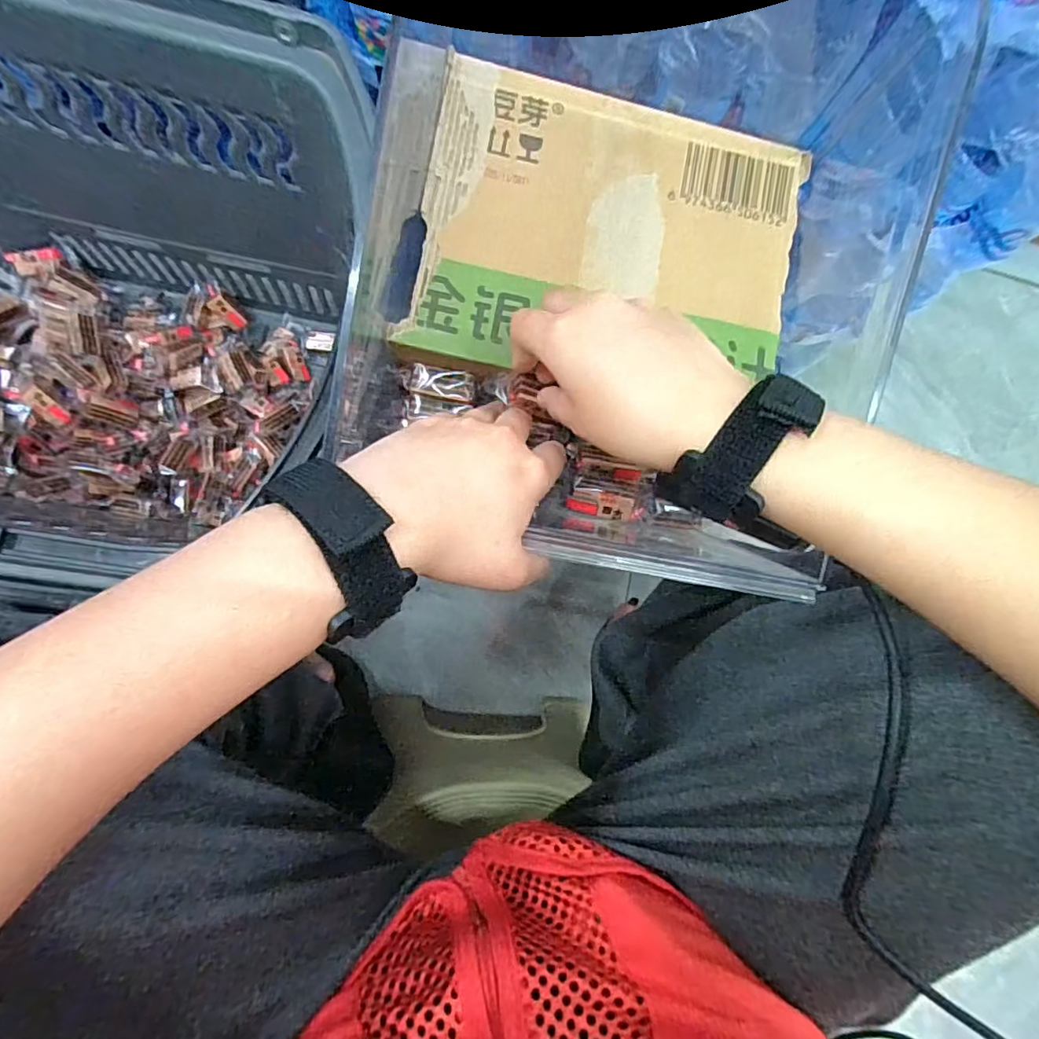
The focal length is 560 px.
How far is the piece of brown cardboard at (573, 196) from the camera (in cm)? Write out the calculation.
Edge pixels: (419, 207), (786, 286)
Physical size ≈ 22.1 cm
Size in the image = √((786 - 419)² + (286 - 207)²) = 375 px
Distance = focal length × physical size / size in the image = 560 × 22.1 / 375 = 33.0 cm
